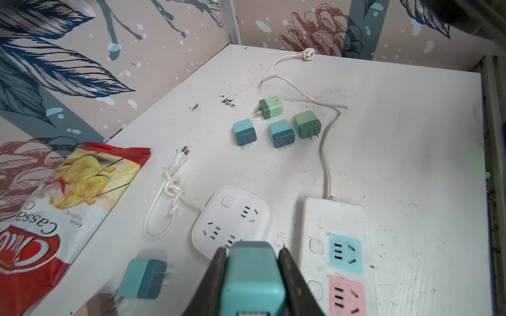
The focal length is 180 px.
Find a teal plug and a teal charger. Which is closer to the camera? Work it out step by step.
Teal plug: pixel (282, 133), depth ~ 34.0 cm
Teal charger: pixel (253, 292), depth ~ 6.3 cm
Comparison: 6.3 < 34.0
Answer: teal charger
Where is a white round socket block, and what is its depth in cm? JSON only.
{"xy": [229, 222], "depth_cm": 25.1}
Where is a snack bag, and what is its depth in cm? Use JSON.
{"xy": [46, 235], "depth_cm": 28.1}
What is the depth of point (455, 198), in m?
0.248
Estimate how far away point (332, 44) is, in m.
0.553
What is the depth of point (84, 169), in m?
0.341
